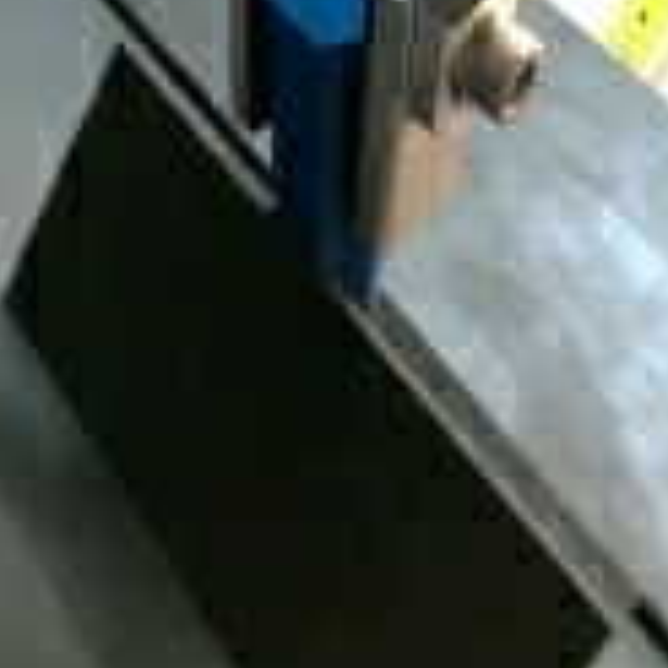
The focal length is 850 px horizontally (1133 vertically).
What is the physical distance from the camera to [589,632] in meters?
0.121

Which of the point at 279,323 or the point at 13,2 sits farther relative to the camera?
the point at 13,2

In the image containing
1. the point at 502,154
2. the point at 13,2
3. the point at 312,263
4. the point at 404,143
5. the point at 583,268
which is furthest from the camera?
the point at 502,154

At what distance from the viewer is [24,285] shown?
0.173 meters

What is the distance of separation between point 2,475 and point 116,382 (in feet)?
0.094

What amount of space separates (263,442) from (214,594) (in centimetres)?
2.2

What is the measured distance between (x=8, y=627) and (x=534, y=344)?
0.303m

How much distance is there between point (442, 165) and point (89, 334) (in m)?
0.074

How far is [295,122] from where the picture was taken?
0.454 feet

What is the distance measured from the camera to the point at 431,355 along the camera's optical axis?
1.224 ft

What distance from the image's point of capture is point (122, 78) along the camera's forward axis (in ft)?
0.537

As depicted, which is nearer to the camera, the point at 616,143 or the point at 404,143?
the point at 404,143

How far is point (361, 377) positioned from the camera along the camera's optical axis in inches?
5.45

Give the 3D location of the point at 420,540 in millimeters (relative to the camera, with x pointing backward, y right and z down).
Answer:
(-133, 13, 24)

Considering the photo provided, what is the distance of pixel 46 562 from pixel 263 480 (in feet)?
0.121

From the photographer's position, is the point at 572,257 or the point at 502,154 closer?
the point at 572,257

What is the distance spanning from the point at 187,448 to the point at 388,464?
39 millimetres

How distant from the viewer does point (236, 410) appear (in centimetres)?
14.9

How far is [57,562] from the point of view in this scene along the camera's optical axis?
0.434 ft

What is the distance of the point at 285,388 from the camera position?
0.474ft

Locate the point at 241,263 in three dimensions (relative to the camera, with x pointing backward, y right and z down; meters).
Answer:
(-0.149, -0.016, -0.009)

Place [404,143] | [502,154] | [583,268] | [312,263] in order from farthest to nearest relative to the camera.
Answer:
[502,154] → [583,268] → [312,263] → [404,143]

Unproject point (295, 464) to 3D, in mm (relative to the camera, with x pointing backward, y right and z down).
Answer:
(-143, -7, 16)
